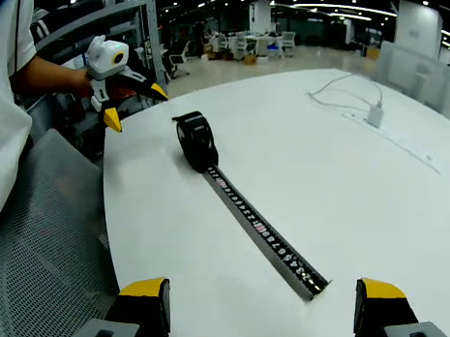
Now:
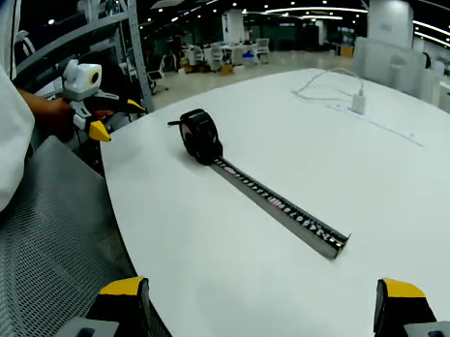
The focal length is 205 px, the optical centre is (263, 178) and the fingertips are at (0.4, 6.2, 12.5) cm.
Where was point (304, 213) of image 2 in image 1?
[287, 246]
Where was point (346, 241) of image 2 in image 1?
[326, 285]
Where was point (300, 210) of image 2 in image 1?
[284, 242]
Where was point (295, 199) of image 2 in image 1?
[283, 227]
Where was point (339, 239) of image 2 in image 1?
[319, 282]
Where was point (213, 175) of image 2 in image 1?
[204, 185]
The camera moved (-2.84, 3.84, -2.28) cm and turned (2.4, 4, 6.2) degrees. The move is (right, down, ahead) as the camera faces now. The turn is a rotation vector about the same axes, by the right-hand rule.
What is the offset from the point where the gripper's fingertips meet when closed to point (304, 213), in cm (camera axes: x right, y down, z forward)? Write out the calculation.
In image 1: (287, 246)
Lens distortion: small
With the camera's turn undone = (287, 246) rotated by (-2.4, -4, -6.2) degrees = (281, 253)
Disparity in y = 253 − 213 = 40 px
Pixels from centre = 253 − 178 = 75 px
Depth = (focal length × move down − pixels from centre × move ahead) / disparity = (205 × 3.84 − 75 × (-2.28)) / 40 = (787.2 − (-171)) / 40 = 958.2 / 40 = 24.0 cm
Right of the camera = (x − centre x) × depth / focal length = (304 − 263) × 24.0 / 205 = 4.8 cm
Down from the camera = (y − centre y) × depth / focal length = (213 − 178) × 24.0 / 205 = 4.1 cm
Offset = (right, down, depth) − fingertips = (4.8, 4.1, 24.0) − (0.4, 6.2, 12.5) = (4.4, -2.1, 11.5) cm
Would closing now pinch that exact spot? no
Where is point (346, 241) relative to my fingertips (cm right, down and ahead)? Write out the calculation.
In image 1: (326, 285)
Lens distortion: too large to triangulate
Depth by eye ≈ 20.2 cm
Right of the camera ≈ 9.0 cm
Down from the camera ≈ 6.7 cm
Offset = (right, down, depth) − fingertips = (9.0, 6.7, 20.2) − (0.4, 6.2, 12.5) = (8.6, 0.5, 7.7) cm
Would closing now pinch that exact spot? no
